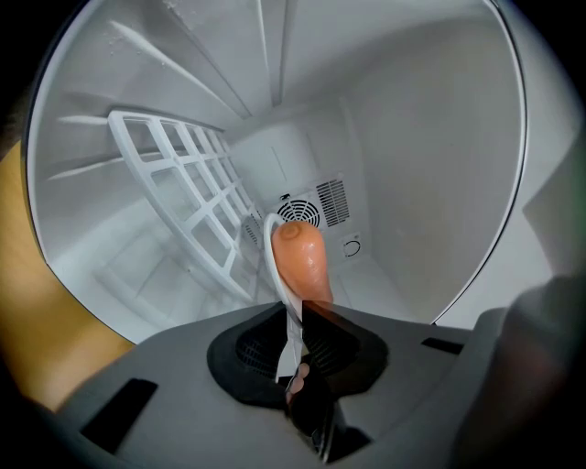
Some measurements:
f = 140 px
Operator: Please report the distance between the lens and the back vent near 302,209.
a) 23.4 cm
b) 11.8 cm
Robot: a
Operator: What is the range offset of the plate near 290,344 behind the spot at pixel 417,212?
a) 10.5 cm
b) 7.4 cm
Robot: a
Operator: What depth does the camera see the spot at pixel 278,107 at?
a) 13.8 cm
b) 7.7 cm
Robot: a
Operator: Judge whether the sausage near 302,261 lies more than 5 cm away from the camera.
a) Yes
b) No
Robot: a
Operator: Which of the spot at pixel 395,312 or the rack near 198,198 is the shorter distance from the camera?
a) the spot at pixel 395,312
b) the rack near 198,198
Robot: b
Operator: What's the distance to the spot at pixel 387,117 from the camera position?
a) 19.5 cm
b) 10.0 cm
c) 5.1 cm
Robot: b
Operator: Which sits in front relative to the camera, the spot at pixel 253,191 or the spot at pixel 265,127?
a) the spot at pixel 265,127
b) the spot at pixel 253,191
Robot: a
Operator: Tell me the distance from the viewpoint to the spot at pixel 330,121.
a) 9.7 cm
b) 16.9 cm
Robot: b
